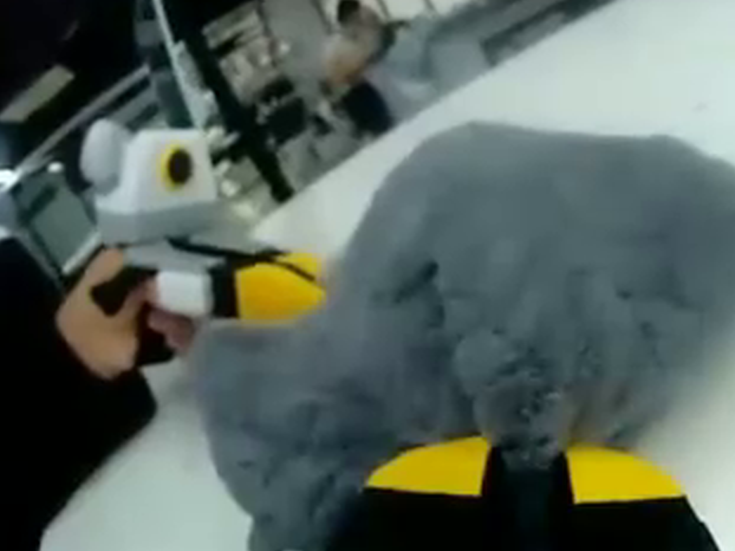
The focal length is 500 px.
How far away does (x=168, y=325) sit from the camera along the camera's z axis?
0.31m

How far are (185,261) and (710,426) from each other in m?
0.25

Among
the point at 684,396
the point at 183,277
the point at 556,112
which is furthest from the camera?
the point at 556,112

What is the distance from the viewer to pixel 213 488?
240 mm

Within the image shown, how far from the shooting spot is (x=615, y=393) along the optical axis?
0.11m

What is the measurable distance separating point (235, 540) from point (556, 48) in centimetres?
71.3

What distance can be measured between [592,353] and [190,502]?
0.747 ft

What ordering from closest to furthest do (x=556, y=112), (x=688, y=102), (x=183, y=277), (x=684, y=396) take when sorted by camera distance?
(x=684, y=396) < (x=183, y=277) < (x=688, y=102) < (x=556, y=112)

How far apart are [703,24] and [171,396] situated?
2.123 ft

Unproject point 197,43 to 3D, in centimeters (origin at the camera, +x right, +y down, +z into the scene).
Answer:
(-27.8, -32.8, 67.1)

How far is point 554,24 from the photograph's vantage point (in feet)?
6.64

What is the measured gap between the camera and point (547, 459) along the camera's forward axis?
0.11 m

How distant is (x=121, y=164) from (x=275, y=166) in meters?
0.53

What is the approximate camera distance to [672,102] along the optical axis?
0.30m

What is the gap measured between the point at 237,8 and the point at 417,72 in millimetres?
4112

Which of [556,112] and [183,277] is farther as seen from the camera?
[556,112]

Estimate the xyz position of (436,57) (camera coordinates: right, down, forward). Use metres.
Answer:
(0.283, -0.999, 2.146)

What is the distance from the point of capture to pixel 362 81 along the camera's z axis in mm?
2868

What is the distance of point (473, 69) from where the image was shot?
2038 millimetres

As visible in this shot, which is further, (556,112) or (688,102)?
(556,112)

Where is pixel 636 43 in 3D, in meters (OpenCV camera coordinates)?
(0.304, -0.271, 0.476)

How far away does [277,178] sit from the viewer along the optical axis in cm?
79.5
